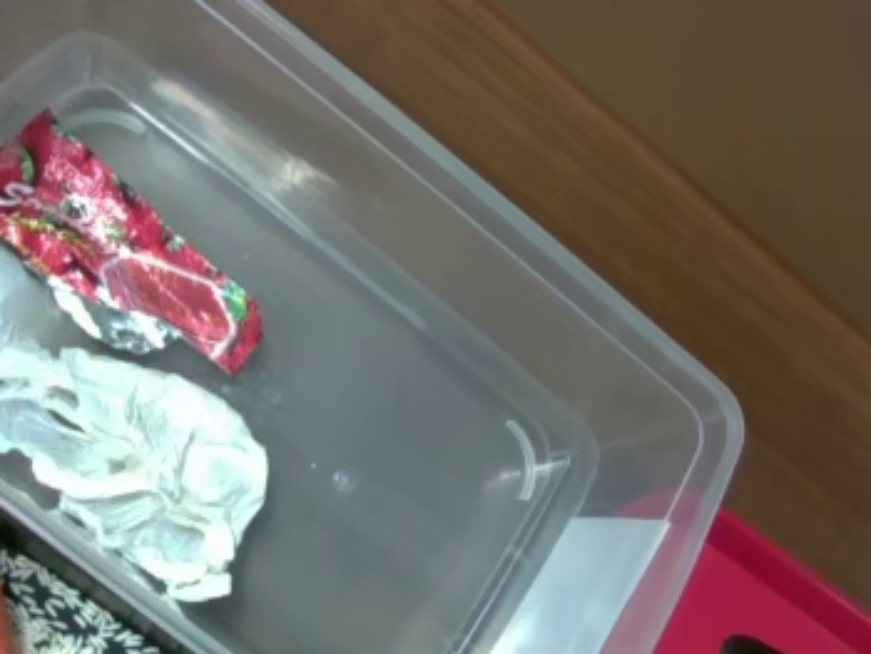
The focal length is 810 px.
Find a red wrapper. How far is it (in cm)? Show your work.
Pixel: (48, 195)
Edges: (82, 294), (156, 213)
Span in pixels = sqrt((156 - 82)**2 + (294 - 213)**2) = 110 px
True span ~ 4.8 cm
Depth = focal length * true span / span in pixels = 810 * 4.8 / 110 = 35.3 cm
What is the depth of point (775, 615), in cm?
40.1
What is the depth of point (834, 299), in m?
0.46
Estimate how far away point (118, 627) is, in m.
0.32
